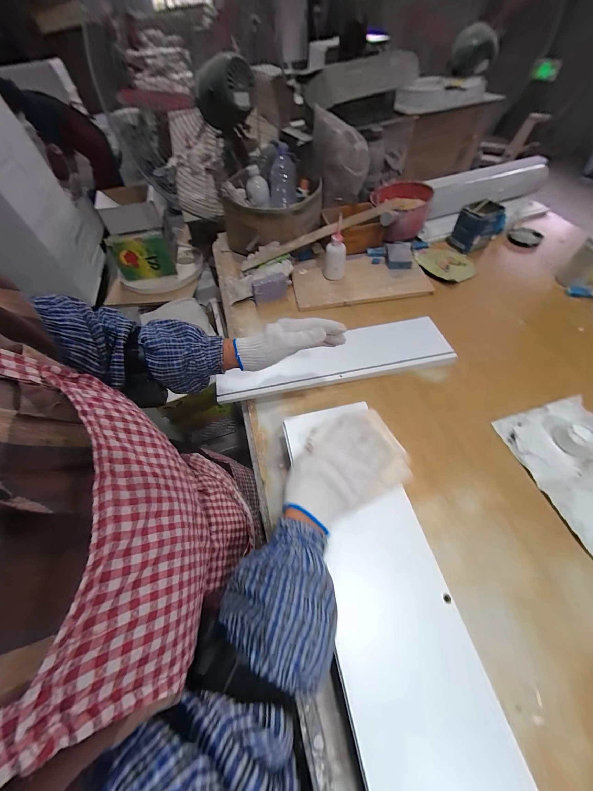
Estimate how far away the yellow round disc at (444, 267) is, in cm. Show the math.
Edges: (416, 250), (471, 277)
Actual size: about 19.0 cm
Apparent size = sqrt((471 - 416)^2 + (277 - 250)^2) = 61 px
Focal length: about 270 px
Depth = focal length * actual size / apparent size = 270 * 19.0 / 61 = 84.1 cm
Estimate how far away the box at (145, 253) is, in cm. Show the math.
Edges: (113, 260), (172, 251)
Actual size: about 27.2 cm
Apparent size = sqrt((172 - 113)^2 + (260 - 251)^2) = 60 px
Depth = focal length * actual size / apparent size = 270 * 27.2 / 60 = 122.4 cm
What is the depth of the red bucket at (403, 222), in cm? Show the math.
Edges: (370, 197), (432, 197)
Actual size: about 21.6 cm
Apparent size = 432 - 370 = 62 px
Depth = focal length * actual size / apparent size = 270 * 21.6 / 62 = 94.1 cm
